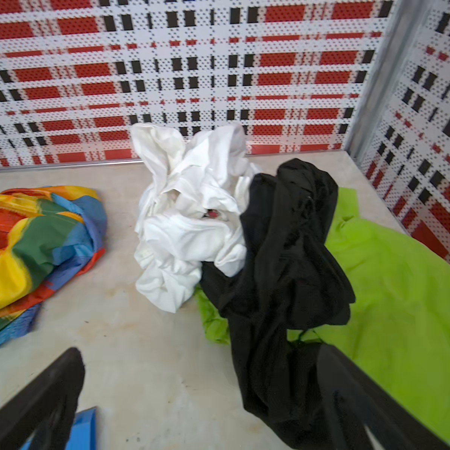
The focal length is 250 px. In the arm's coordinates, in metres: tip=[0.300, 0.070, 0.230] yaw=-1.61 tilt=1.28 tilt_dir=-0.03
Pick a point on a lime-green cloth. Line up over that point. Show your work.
Lime-green cloth: at (400, 338)
Going straight down, the gripper lands at: (211, 448)
Error right in the image ≈ 0.205 m
Error up in the image ≈ 0.078 m
Image right, in the arm's axes = (cos(yaw), sin(yaw)) = (cos(-1.61), sin(-1.61)) = (-0.039, -0.999)
Image up, in the arm's axes = (-sin(yaw), cos(yaw)) = (0.999, -0.039)
Move = error right × image right + error up × image up = 0.205 × (-0.039, -0.999) + 0.078 × (0.999, -0.039) = (0.070, -0.208) m
New position = tip + move = (0.300, 0.070) + (0.070, -0.208) = (0.370, -0.138) m
Distance to move = √(0.070² + (-0.208)²) = 0.219 m
Already lined up (within 0.02 m)? 0.219 ≥ 0.02, so no
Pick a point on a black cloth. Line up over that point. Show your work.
Black cloth: at (290, 289)
Going straight down, the gripper lands at: (211, 448)
Error right in the image ≈ 0.095 m
Error up in the image ≈ 0.124 m
Image right, in the arm's axes = (cos(yaw), sin(yaw)) = (cos(-1.61), sin(-1.61)) = (-0.039, -0.999)
Image up, in the arm's axes = (-sin(yaw), cos(yaw)) = (0.999, -0.039)
Move = error right × image right + error up × image up = 0.095 × (-0.039, -0.999) + 0.124 × (0.999, -0.039) = (0.120, -0.100) m
New position = tip + move = (0.300, 0.070) + (0.120, -0.100) = (0.420, -0.030) m
Distance to move = √(0.120² + (-0.100)²) = 0.156 m
Already lined up (within 0.02 m)? 0.156 ≥ 0.02, so no
